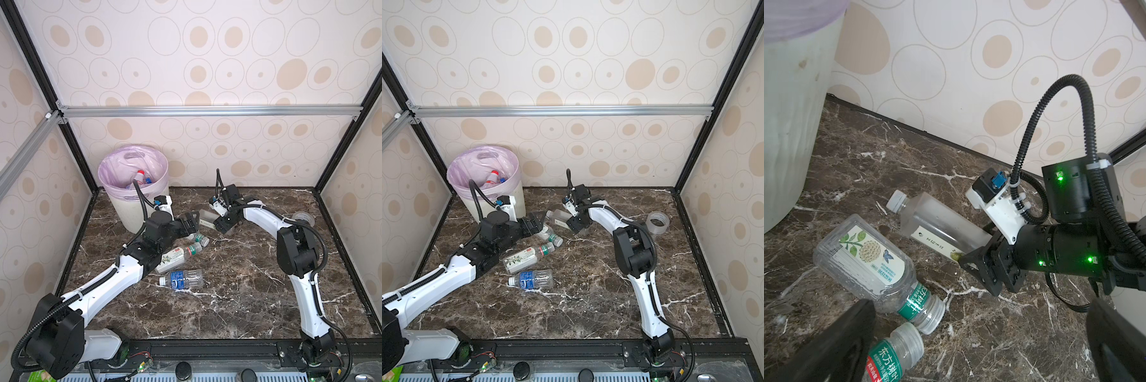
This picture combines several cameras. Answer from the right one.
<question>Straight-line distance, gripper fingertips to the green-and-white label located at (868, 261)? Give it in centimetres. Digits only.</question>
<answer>19.1</answer>
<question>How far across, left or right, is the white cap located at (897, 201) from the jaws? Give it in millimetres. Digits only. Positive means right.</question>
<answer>-115</answer>
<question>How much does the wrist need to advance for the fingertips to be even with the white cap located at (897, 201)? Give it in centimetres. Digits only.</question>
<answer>20.8</answer>
